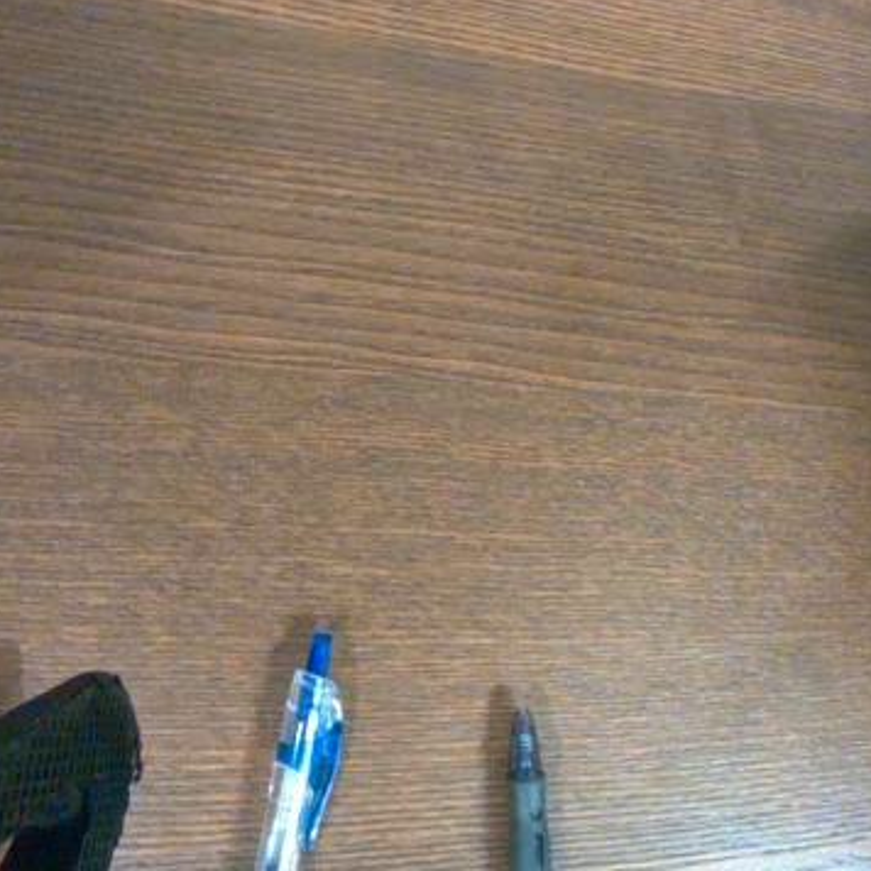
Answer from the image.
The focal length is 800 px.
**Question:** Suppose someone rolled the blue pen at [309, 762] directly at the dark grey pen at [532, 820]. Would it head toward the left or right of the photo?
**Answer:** Right.

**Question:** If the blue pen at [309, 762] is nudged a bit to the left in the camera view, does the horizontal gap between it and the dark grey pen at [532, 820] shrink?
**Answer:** No.

